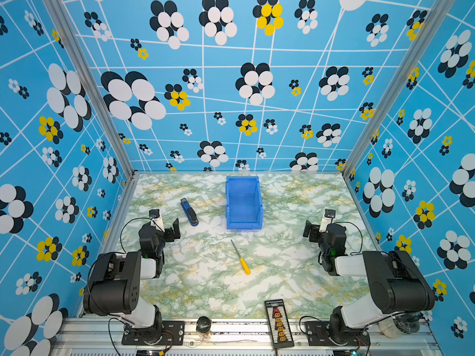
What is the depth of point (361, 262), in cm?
57.0
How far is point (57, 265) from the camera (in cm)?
74.2
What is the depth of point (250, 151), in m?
1.162
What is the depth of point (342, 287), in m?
0.847
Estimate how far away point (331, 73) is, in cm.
87.4
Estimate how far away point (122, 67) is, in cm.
85.0
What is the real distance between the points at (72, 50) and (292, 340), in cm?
121.9
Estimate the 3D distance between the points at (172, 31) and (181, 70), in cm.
12.4
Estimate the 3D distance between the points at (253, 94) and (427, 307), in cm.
85.3
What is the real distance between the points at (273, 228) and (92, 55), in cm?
98.2
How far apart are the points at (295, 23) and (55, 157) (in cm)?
90.6
